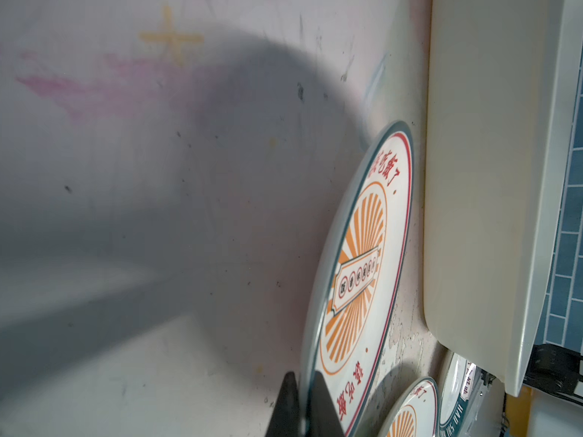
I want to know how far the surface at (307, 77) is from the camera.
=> 14.6 centimetres.
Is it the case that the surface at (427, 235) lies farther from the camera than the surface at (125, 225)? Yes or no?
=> Yes.
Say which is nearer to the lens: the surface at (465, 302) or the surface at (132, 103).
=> The surface at (132, 103).
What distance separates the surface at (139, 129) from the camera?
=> 9.6 centimetres.
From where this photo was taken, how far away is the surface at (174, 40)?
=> 10.2 centimetres.
